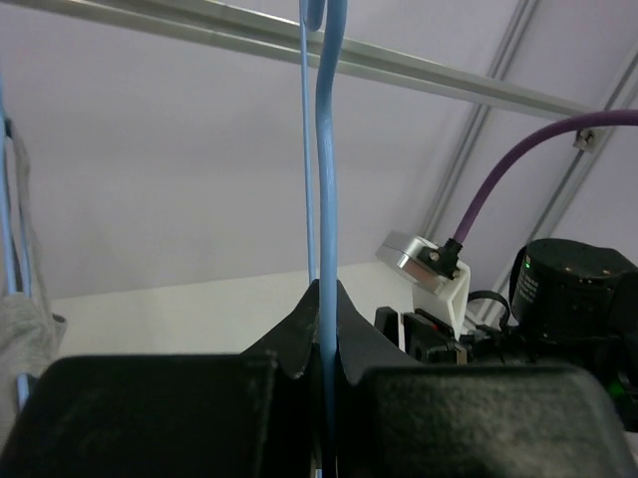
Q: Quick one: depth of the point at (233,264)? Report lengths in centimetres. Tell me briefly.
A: Roughly 81.4 centimetres from the viewpoint.
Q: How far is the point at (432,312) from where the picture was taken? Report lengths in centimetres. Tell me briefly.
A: Estimated at 27.1 centimetres.
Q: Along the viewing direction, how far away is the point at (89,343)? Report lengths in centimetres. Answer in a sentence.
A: It's roughly 59.9 centimetres from the lens.
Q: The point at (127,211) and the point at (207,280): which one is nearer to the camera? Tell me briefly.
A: Going with the point at (127,211).
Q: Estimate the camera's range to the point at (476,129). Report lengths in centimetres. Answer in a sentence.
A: It's about 93.5 centimetres away.
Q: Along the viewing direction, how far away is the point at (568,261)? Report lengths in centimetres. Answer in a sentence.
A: That's 24.8 centimetres.
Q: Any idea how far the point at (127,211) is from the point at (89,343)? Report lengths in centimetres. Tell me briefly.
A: Around 21.5 centimetres, point to point.
